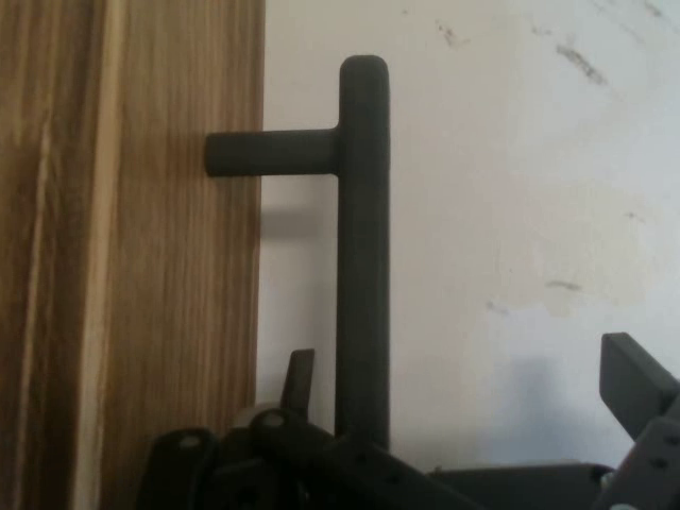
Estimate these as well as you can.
Let me check the distance from the point at 311,21 to the point at 335,70. Give it in inches. No need to be exact. Use a full sentence.

The distance from the point at 311,21 to the point at 335,70 is 1 inch.

Which is farther from the spot the photo was taken from, the point at 335,70 or the drawer handle at 362,255? Use a full sentence.

For the point at 335,70 versus the drawer handle at 362,255, the deeper object is the point at 335,70.

I'd like the distance from the camera to the point at 510,213. Give it in inches. No need to be exact. Use a full sentence.

Along the camera's viewing axis, the point at 510,213 is 10 inches out.

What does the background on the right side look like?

A scuffed white surface

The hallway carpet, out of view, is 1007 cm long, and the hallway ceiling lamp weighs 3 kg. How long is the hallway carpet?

1007 cm

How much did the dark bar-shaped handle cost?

The photo can't tell me what the handle cost.

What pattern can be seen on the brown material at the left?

Streaky wood grain

